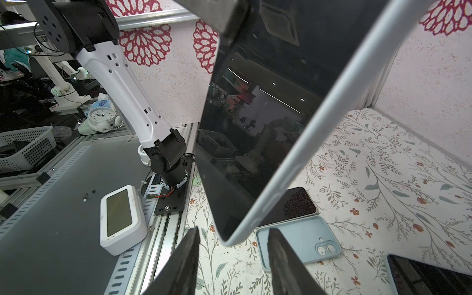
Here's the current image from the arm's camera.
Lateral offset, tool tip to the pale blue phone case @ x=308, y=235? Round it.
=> right: 15 cm
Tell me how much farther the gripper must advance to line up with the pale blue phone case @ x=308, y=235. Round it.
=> 16 cm
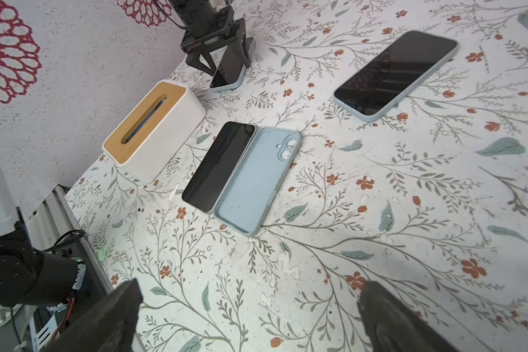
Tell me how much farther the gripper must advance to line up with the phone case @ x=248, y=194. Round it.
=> 20 cm
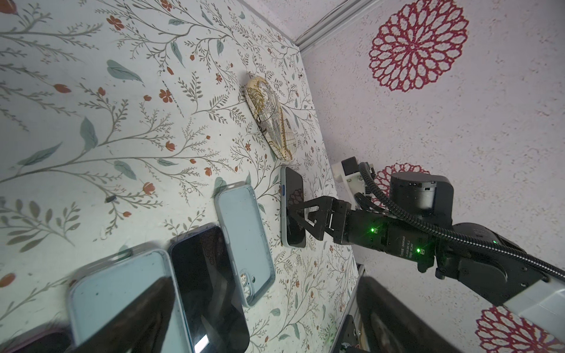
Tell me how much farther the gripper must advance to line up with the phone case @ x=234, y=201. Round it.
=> 17 cm
